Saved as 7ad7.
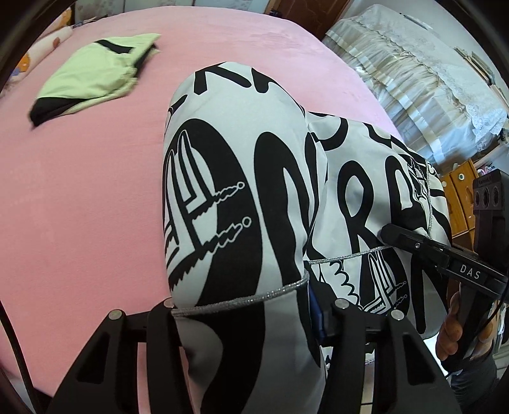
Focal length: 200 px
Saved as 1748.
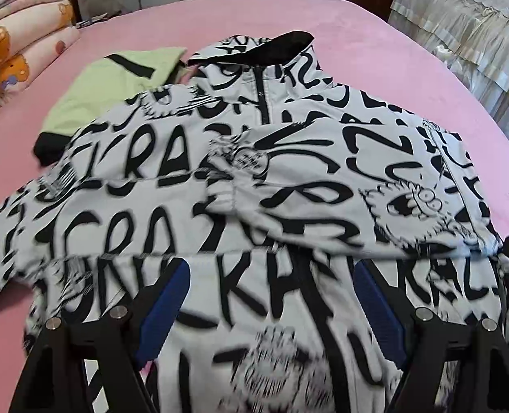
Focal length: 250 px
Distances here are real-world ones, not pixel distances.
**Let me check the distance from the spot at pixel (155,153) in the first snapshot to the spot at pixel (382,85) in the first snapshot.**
124.1 centimetres

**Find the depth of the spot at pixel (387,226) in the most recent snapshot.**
23.7 centimetres

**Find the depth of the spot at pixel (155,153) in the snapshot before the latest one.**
23.6 centimetres

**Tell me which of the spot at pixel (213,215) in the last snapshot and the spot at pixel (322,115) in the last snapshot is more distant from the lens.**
The spot at pixel (322,115) in the last snapshot

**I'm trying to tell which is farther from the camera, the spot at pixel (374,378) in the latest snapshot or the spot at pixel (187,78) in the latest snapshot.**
The spot at pixel (187,78) in the latest snapshot

